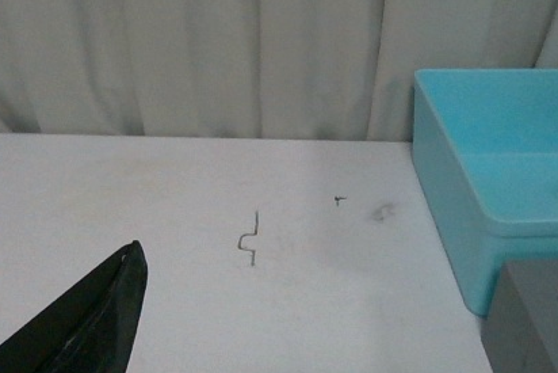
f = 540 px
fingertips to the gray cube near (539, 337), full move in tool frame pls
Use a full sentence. The move that takes the tool tip to the gray cube near (539, 337), in its own frame, is 121 millimetres right, 176 millimetres down and 124 millimetres forward.
